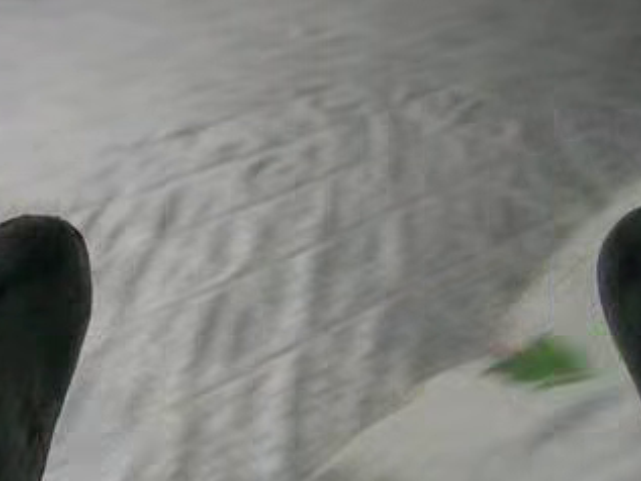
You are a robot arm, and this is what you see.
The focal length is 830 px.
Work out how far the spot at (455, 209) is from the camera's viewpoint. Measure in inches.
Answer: roughly 29.5 inches
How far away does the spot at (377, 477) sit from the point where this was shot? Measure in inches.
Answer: roughly 14.8 inches
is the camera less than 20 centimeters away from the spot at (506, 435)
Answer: no
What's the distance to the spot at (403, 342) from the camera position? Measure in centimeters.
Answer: roughly 58.9 centimeters
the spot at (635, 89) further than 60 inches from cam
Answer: no
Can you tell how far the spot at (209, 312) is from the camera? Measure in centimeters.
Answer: roughly 62.1 centimeters
